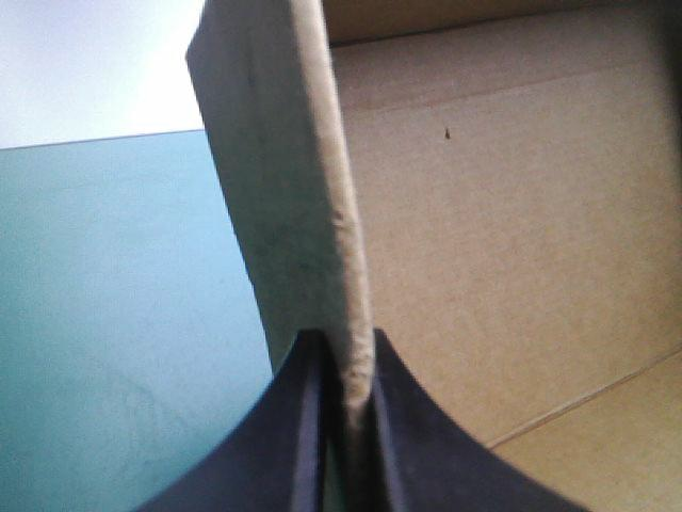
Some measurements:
Q1. So how much further back is the point at (30, 360) than the point at (372, 260), then?
A1. Roughly 17 centimetres.

Q2. What is the distance between the camera and the point at (190, 315)?
A2. Depth: 42 centimetres.

Q3. Work out how far the point at (149, 66) is from the point at (30, 360).
A3. My estimate is 34 centimetres.

Q4. The point at (149, 66) — depth?
A4. I'd say 58 centimetres.

Q5. Could you work out the distance between the point at (94, 57) and the point at (403, 386)?
A5. About 59 centimetres.

Q6. Estimate the camera's range to the point at (403, 386).
A6. About 9 centimetres.

